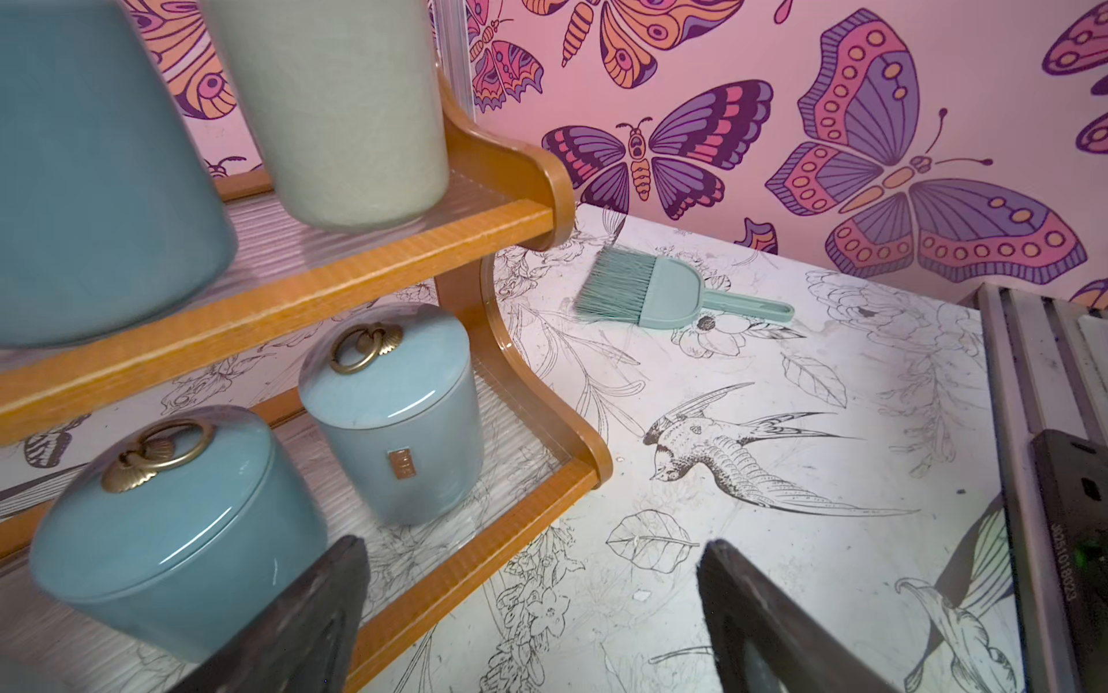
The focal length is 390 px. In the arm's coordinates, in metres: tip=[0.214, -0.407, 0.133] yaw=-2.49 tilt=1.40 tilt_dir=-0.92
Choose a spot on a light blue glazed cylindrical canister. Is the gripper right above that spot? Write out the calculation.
Light blue glazed cylindrical canister: at (117, 234)
Where the gripper would land: below the picture
Offset right in the picture ≈ -0.108 m
Offset up in the picture ≈ 0.050 m
Picture right, in the arm's axes = (cos(yaw), sin(yaw)) = (cos(-2.49), sin(-2.49)) = (-0.795, -0.606)
Picture up, in the arm's axes = (-sin(yaw), cos(yaw)) = (0.606, -0.795)
Move = offset right × picture right + offset up × picture up = -0.108 × (-0.795, -0.606) + 0.050 × (0.606, -0.795) = (0.116, 0.026) m
Target = tip + move = (0.214, -0.407) + (0.116, 0.026) = (0.330, -0.381) m
Length of the move = √(0.116² + 0.026²) = 0.119 m
Lined up (within 0.02 m)? 0.119 ≥ 0.02, so no
